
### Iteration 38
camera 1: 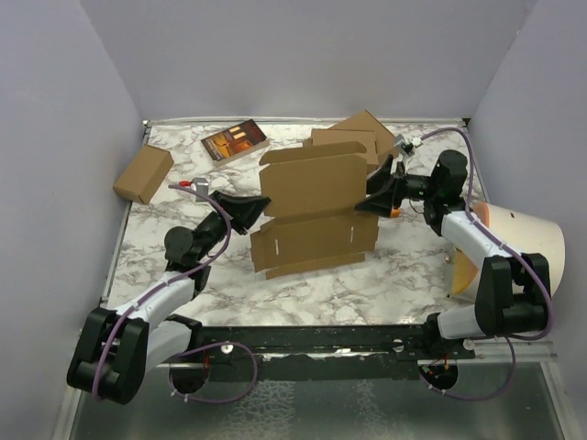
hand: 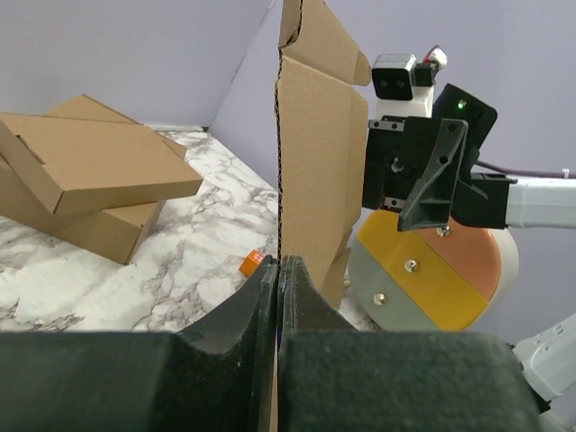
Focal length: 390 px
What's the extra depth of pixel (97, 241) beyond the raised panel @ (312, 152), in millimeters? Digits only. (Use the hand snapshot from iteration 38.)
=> 286

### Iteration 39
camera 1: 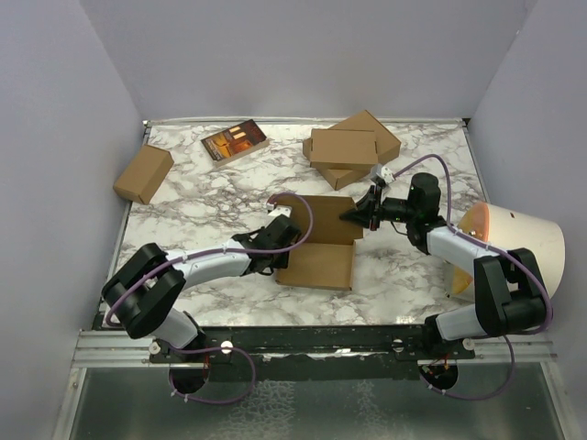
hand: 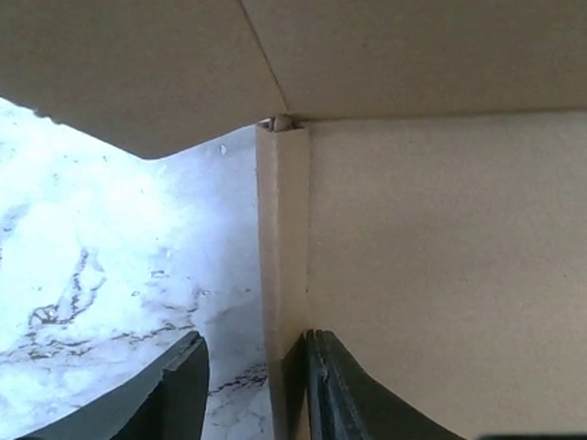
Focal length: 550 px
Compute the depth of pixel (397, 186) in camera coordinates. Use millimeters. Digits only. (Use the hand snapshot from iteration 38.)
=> 393

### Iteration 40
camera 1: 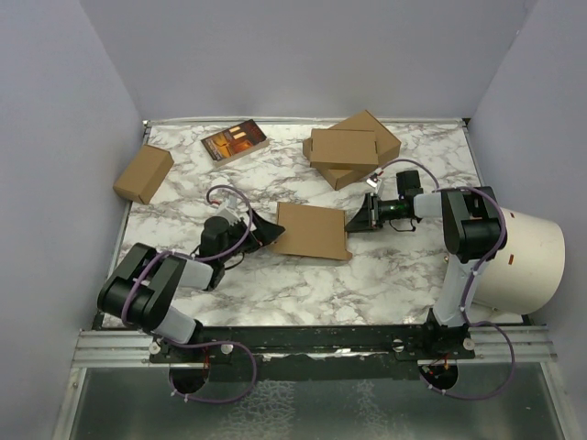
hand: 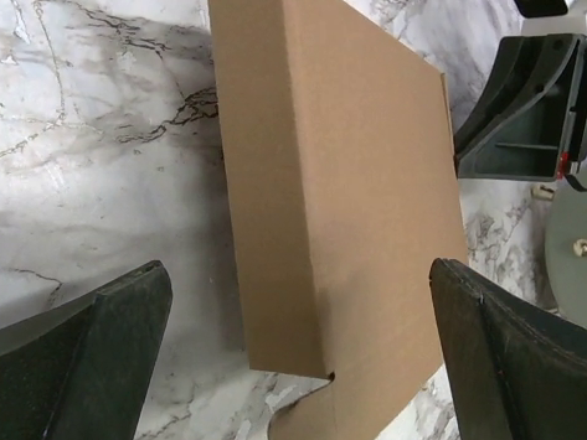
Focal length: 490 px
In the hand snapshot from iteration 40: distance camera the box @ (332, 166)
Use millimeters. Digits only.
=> 165
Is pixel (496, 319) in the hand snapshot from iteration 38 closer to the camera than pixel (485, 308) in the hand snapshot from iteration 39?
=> nope
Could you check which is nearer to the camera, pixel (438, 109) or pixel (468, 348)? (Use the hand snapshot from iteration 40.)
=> pixel (468, 348)
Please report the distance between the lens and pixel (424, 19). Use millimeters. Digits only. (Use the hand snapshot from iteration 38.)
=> 733
